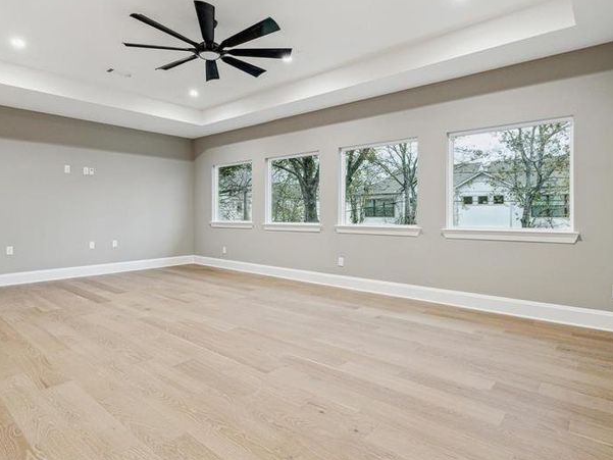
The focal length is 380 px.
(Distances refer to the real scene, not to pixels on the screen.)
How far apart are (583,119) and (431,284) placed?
2165 mm

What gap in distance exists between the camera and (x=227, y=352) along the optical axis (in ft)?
9.31

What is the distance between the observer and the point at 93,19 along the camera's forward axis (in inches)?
127

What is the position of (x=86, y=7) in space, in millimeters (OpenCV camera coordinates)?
(-1905, -1919, 3024)

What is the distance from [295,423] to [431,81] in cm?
403

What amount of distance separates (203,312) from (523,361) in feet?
9.05

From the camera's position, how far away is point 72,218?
572cm

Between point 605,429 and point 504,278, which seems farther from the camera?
point 504,278

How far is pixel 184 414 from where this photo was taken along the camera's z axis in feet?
6.41

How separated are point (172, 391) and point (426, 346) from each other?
76.6 inches

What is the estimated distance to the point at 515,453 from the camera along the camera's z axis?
5.98 feet

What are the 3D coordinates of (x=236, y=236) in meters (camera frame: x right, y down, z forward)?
(-1.32, 0.10, 6.90)

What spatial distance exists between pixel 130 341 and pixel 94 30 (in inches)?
116

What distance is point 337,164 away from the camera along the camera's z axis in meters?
5.54

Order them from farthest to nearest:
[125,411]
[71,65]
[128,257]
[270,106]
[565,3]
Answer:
[128,257], [270,106], [71,65], [565,3], [125,411]

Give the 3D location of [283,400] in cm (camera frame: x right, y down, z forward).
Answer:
(-15, 94, 216)

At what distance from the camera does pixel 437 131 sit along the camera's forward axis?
4.65 meters

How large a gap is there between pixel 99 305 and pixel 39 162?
2811mm

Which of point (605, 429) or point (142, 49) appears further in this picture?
point (142, 49)

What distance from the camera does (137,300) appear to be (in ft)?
14.2

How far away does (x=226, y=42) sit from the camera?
3284 millimetres

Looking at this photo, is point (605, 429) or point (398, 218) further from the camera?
point (398, 218)

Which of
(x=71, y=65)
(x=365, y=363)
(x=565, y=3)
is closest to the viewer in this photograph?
(x=365, y=363)
